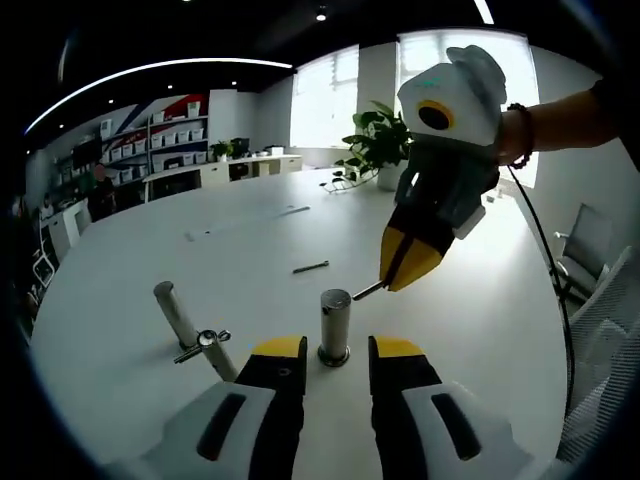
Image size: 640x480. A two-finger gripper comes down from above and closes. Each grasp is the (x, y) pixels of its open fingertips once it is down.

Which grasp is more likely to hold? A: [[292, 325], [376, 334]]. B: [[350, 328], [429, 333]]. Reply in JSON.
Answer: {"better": "A", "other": "finger_hits_object"}

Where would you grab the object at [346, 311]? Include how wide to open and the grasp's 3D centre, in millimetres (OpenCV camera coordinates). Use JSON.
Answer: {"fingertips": [[305, 326], [363, 330]], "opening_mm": 43, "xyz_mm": [1, 62, 146]}

